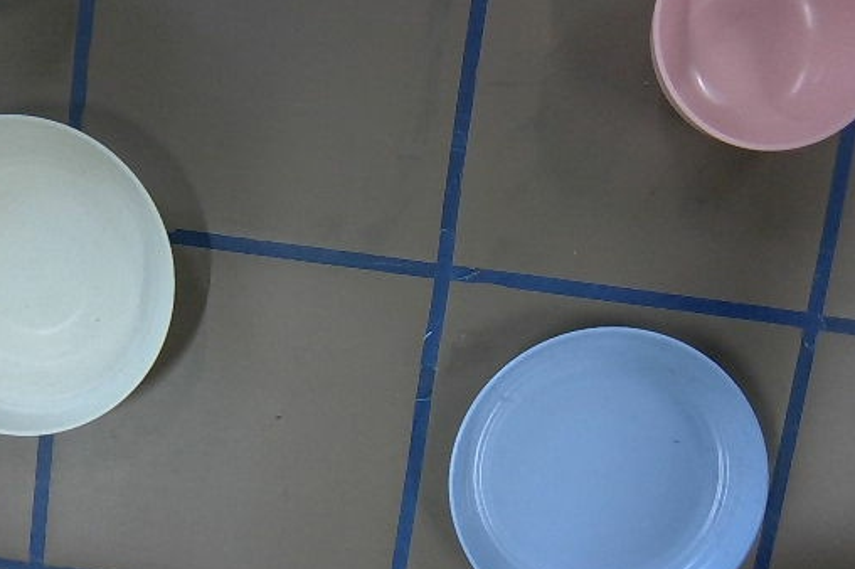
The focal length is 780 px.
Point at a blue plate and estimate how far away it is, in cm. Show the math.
Pixel: (608, 473)
Edges: (450, 481), (766, 481)
Span in pixels = 766 − 450 = 316 px
True span ≈ 20.0 cm
Distance from the camera = focal length × true span ÷ span in pixels = 780 × 20.0 ÷ 316 = 49.4 cm
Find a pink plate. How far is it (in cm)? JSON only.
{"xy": [776, 27], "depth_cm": 46.9}
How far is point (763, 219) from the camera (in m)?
0.497
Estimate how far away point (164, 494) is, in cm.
53.1
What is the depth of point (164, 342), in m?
0.518
